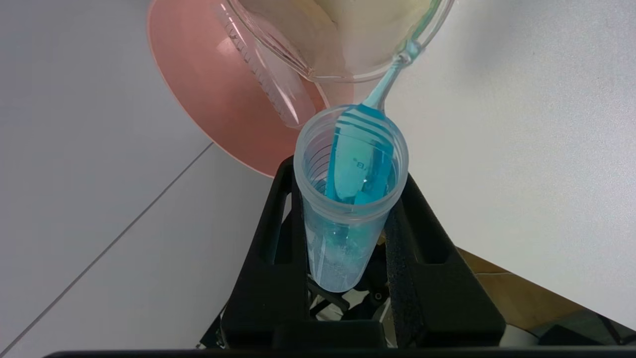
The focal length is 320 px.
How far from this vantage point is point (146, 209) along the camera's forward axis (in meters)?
0.368

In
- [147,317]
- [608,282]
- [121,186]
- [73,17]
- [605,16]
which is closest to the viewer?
[605,16]

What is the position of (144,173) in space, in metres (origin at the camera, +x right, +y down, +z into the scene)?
(-0.184, -0.004, 0.345)

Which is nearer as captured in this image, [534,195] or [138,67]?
[534,195]

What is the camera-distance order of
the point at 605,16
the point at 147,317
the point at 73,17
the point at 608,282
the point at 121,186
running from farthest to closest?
1. the point at 147,317
2. the point at 121,186
3. the point at 608,282
4. the point at 73,17
5. the point at 605,16

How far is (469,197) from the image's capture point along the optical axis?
0.276 m

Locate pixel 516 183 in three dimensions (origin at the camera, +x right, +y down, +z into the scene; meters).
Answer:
(0.151, 0.005, 0.238)

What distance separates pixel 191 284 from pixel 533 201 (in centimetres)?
46.8

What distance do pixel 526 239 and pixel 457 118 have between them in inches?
5.39

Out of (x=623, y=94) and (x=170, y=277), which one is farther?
(x=170, y=277)

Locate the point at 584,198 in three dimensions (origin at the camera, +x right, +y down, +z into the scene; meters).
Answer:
(0.185, 0.015, 0.217)

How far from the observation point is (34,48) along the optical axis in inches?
8.49

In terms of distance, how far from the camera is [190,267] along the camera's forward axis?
485mm

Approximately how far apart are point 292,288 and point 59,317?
37.0 cm

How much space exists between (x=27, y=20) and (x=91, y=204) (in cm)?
16.2

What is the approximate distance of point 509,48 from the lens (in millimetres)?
176

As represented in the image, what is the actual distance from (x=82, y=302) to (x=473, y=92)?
415 mm

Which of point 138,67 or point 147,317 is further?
point 147,317

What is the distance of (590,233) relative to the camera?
0.236 m

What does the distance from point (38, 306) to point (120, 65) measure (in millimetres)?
235

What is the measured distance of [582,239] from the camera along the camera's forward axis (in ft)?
0.802

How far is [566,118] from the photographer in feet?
0.612

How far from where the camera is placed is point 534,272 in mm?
301
